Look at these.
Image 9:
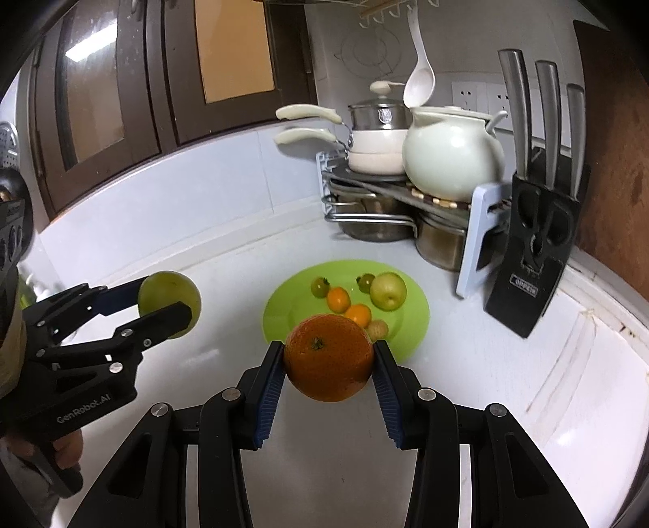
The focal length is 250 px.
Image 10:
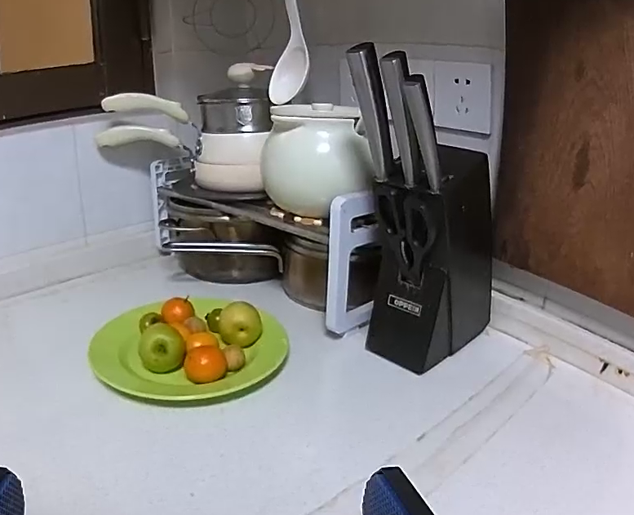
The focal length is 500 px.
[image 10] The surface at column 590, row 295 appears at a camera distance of 0.529 meters.
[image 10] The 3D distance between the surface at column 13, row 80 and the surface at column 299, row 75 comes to 0.447 meters.
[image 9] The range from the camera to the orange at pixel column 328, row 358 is 0.096 meters.
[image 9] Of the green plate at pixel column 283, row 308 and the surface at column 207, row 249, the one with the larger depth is the surface at column 207, row 249.
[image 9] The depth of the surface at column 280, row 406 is 0.241 meters.
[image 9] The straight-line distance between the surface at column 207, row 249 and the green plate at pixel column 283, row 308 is 0.286 meters.
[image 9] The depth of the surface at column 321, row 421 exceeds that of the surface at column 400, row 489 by 0.069 meters.
